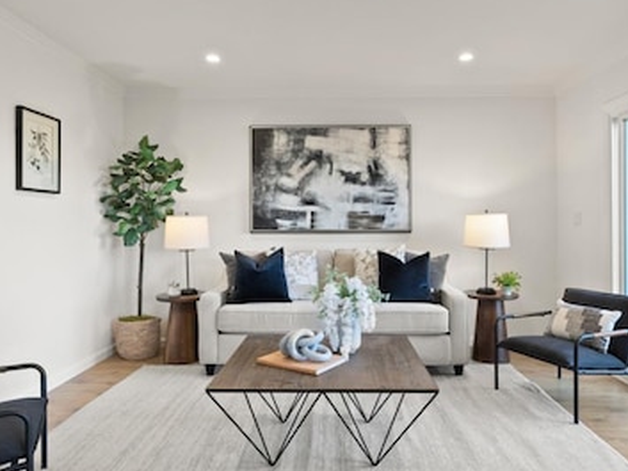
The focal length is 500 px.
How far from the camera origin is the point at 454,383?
12.5 feet

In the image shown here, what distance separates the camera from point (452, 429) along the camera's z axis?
296 centimetres

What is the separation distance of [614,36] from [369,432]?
10.7 ft

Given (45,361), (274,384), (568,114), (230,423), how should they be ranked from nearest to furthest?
(274,384), (230,423), (45,361), (568,114)

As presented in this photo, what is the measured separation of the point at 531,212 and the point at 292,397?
3.09 m

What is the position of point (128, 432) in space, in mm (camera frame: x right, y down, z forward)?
(-1086, 1168, 3032)

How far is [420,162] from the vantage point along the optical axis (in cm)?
500

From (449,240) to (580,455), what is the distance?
2666 millimetres

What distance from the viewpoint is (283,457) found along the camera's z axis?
8.65 feet

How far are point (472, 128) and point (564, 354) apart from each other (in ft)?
8.63

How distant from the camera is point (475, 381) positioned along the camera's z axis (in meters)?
3.84

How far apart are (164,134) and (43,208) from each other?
1644 mm

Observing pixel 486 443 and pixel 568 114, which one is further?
pixel 568 114

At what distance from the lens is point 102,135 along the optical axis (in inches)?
185

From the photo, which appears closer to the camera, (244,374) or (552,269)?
(244,374)

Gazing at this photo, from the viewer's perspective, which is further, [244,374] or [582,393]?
[582,393]

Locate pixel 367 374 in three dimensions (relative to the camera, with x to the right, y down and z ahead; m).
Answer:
(0.28, 0.72, 2.57)

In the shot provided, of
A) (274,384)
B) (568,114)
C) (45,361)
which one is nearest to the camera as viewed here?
(274,384)

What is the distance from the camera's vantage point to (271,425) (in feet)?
9.92

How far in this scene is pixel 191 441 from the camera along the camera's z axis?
2.88 meters

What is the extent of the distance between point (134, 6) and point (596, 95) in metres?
3.67

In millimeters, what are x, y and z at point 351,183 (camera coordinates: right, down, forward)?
(392, -526, 5007)

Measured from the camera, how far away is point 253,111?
16.7ft
